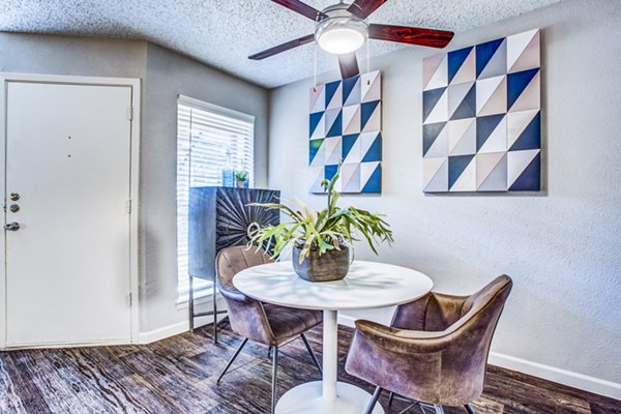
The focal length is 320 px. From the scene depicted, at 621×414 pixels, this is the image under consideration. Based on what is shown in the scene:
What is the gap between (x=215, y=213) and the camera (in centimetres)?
259

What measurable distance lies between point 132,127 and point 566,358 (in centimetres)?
345

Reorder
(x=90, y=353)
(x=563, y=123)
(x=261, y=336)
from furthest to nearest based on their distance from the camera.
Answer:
(x=90, y=353), (x=563, y=123), (x=261, y=336)

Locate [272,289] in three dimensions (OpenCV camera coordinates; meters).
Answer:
(-0.18, 0.39, 1.52)

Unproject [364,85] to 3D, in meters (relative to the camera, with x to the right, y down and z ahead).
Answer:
(0.48, -1.07, 2.85)

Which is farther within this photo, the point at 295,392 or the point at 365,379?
the point at 295,392

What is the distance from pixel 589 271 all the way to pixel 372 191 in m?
1.53

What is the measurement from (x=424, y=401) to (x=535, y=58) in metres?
2.16

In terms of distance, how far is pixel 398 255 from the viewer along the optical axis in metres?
2.71

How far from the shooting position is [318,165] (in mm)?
3182

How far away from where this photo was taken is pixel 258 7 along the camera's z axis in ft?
7.00

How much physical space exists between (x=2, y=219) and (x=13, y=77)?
3.47 ft

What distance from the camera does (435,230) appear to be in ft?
8.30

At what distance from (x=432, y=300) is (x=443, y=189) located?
1.01 m

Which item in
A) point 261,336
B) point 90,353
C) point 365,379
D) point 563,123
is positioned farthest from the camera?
point 90,353

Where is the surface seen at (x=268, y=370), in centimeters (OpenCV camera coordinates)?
(-29, 111, 221)

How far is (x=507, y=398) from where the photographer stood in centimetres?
190

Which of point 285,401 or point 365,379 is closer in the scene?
point 365,379

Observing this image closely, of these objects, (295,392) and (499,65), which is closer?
(295,392)

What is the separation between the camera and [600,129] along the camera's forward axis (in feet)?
6.35

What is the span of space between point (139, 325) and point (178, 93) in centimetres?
195

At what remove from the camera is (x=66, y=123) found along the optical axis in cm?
249

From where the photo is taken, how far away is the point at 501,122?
2197 millimetres
